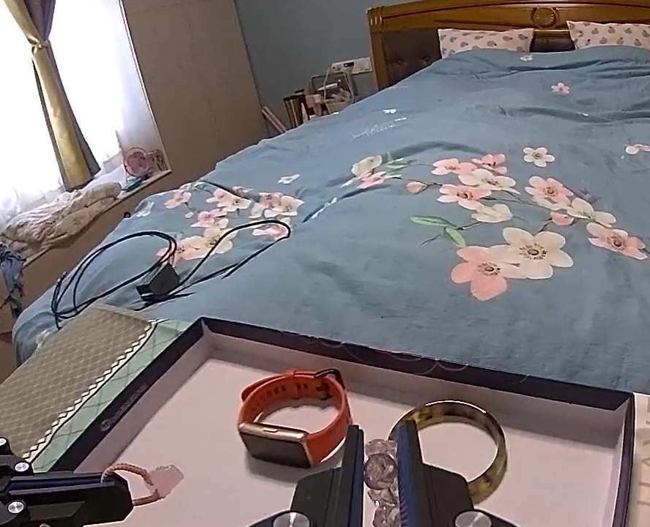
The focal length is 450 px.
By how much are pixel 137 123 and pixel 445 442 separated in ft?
8.651

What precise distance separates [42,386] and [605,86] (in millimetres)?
1702

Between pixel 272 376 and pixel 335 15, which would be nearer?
pixel 272 376

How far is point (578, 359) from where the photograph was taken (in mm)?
342

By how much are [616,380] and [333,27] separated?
252.4 cm

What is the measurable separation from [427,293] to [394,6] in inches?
83.88

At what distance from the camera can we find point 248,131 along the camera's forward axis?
2.868 meters

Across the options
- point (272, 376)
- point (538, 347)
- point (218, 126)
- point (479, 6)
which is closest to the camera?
point (272, 376)

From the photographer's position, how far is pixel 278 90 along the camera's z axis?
110.16 inches

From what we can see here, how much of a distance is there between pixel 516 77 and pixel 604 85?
32.8cm

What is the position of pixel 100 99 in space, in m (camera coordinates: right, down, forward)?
(-1.352, -1.014, 2.342)

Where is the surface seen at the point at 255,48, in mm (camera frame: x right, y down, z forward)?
(-486, -1433, 2729)

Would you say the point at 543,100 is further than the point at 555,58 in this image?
No

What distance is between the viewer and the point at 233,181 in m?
1.147

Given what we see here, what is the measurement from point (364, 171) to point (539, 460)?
2.370 ft

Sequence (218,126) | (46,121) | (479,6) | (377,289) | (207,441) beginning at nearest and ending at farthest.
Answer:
(207,441), (377,289), (479,6), (46,121), (218,126)

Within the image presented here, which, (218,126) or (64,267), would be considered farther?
(218,126)

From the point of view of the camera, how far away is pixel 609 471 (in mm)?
171

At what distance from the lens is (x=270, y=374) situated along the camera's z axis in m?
0.305

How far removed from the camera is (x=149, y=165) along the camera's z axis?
2.460 meters

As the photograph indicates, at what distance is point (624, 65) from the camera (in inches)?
50.76

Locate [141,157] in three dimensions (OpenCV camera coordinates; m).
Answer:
(-1.077, -0.642, 2.447)

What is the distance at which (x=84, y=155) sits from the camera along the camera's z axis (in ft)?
7.403
